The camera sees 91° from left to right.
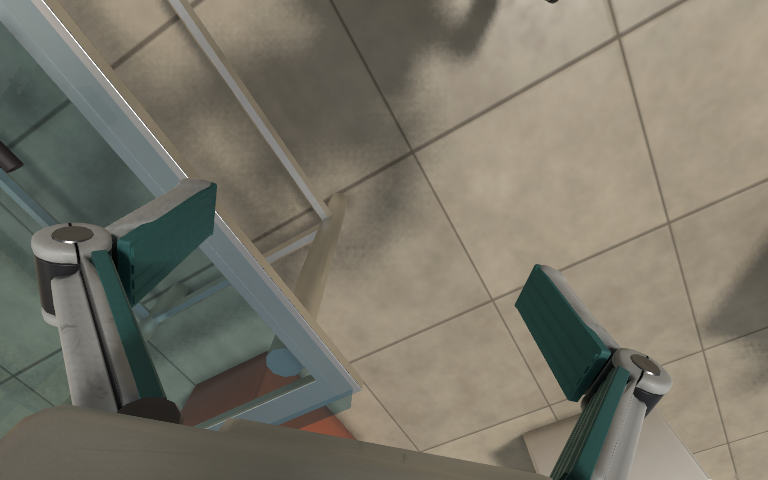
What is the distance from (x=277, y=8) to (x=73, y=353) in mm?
1082

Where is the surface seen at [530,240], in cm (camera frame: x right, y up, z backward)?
(47.6, -0.2, -122.7)

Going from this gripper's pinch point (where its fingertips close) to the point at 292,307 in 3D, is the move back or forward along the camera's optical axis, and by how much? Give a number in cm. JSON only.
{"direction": "forward", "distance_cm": 31.9}

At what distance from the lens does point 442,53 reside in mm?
992

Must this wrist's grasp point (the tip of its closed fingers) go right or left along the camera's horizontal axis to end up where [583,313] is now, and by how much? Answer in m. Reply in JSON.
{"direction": "right", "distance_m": 0.078}

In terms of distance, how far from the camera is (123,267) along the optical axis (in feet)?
0.362

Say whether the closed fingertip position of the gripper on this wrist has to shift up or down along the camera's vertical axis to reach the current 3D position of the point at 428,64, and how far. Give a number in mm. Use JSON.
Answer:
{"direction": "up", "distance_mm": 470}

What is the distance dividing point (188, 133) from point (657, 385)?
4.003 ft

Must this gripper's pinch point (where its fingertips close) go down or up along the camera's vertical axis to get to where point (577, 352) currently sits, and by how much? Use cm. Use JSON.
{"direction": "down", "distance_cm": 3.6}

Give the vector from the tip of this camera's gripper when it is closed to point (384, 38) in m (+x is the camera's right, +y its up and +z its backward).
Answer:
(0.005, 0.526, -0.806)

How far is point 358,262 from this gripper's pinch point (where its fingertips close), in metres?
1.101

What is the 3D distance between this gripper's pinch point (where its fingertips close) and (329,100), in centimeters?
96.7

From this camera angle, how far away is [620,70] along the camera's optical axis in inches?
39.62

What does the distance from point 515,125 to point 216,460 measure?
115.3 centimetres

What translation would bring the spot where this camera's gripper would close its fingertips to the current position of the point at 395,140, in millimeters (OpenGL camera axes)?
(36, 291, -919)

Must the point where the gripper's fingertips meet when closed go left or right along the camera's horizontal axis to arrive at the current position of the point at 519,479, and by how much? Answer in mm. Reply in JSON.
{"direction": "right", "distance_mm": 25}

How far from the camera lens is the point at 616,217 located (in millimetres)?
1190

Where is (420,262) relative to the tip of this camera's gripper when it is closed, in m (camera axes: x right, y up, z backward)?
(0.126, -0.072, -1.094)

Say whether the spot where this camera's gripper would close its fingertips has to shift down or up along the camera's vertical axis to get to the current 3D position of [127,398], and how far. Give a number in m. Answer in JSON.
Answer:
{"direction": "down", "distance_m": 0.025}

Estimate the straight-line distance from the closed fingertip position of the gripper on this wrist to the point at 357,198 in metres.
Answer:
1.009
